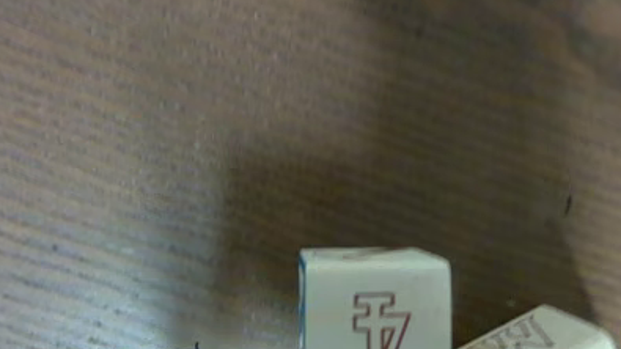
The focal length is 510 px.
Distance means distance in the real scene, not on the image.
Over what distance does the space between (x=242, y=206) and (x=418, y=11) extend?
6.9 cm

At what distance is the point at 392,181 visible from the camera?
0.438 ft

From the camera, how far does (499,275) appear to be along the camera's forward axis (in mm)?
134

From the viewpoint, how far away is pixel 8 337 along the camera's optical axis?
0.412 ft

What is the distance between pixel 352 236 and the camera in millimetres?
132

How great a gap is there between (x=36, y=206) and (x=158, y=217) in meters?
0.029

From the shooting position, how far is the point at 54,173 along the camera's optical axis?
0.128m

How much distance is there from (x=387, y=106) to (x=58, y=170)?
8.3 centimetres

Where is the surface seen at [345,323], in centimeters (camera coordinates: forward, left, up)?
(9.9, -0.7, -2.9)

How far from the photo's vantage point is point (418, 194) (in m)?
0.134

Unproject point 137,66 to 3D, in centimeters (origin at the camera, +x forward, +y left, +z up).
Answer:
(13.1, 4.3, 2.7)

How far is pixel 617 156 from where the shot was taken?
138mm

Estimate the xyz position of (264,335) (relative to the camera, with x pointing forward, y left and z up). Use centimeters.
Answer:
(13.0, 1.2, -4.1)

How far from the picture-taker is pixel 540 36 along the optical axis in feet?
0.454

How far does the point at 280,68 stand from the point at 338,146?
25 millimetres

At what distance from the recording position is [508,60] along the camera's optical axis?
0.138 meters

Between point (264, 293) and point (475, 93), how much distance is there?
0.077m

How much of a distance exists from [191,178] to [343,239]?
4.2 centimetres
